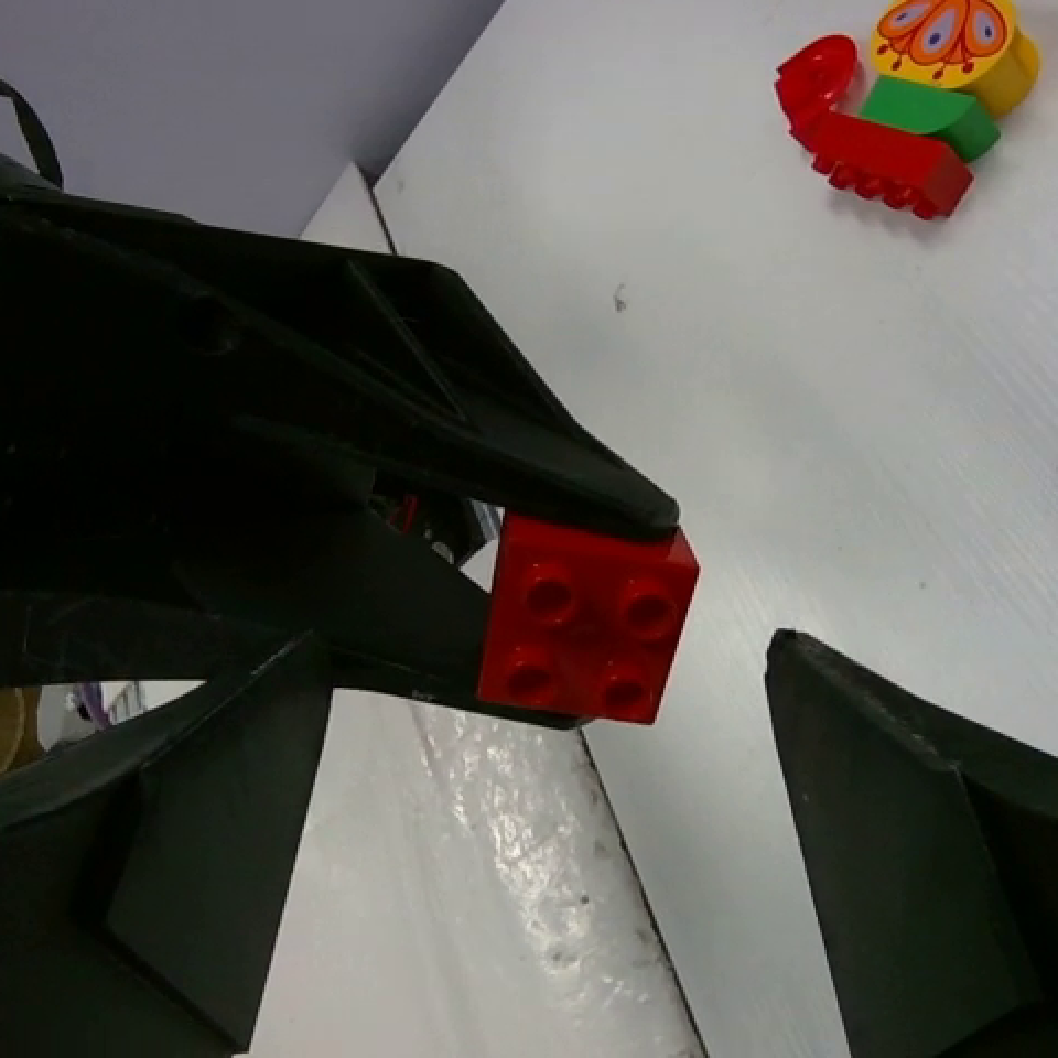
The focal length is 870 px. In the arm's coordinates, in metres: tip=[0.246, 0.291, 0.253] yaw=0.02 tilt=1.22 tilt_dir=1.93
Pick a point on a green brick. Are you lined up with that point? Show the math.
Green brick: pixel (957, 120)
Where the gripper would land if lowered vertically: (545, 646)
Offset right in the picture: about 0.020 m
Offset up in the picture: about 0.221 m
Picture right, in the arm's axes = (cos(yaw), sin(yaw)) = (cos(0.02), sin(0.02)) = (1.000, 0.020)
Picture up, in the arm's axes = (-sin(yaw), cos(yaw)) = (-0.020, 1.000)
Move = offset right * picture right + offset up * picture up = 0.020 * (1.000, 0.020) + 0.221 * (-0.020, 1.000) = (0.016, 0.221) m
Goal = tip + move = (0.246, 0.291) + (0.016, 0.221) = (0.262, 0.512) m
Distance to move = sqrt(0.016^2 + 0.221^2) = 0.222 m
Lined up (within 0.02 m)? 0.222 >= 0.02, so no
